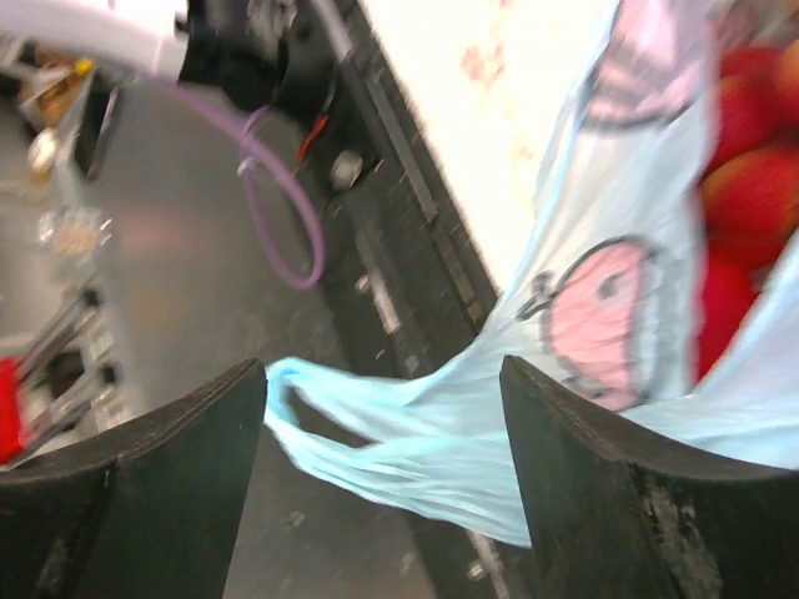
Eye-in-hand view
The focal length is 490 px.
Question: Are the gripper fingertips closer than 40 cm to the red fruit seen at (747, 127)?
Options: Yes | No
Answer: Yes

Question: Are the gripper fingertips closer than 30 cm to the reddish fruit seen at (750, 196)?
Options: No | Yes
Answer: Yes

